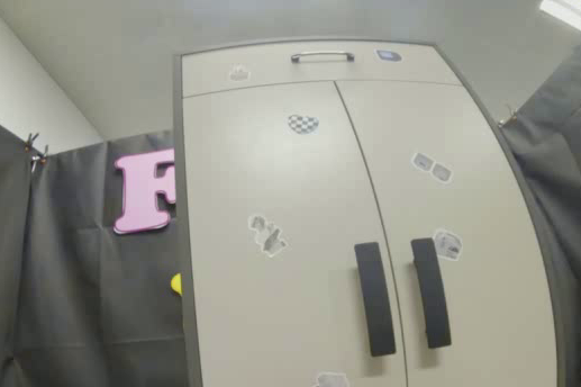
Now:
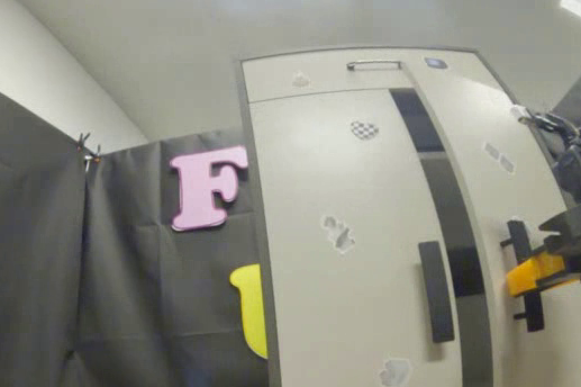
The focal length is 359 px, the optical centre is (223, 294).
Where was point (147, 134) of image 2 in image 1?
[102, 135]
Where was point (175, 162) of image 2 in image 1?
[121, 163]
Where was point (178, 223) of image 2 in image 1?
[120, 226]
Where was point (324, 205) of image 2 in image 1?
[252, 204]
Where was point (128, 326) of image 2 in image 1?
[68, 333]
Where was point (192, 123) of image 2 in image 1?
[144, 123]
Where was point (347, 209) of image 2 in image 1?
[278, 209]
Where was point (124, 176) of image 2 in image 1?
[69, 177]
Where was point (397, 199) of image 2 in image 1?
[333, 197]
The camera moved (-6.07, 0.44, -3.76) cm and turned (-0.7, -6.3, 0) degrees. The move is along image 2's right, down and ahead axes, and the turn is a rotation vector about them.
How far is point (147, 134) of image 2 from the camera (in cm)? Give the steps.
Match in image 1: (102, 135)
Lens distortion: too large to triangulate
Estimated depth ≈ 268.8 cm
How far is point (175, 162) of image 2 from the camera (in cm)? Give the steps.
Match in image 1: (121, 163)
Lens distortion: too large to triangulate
Estimated depth ≈ 124.2 cm
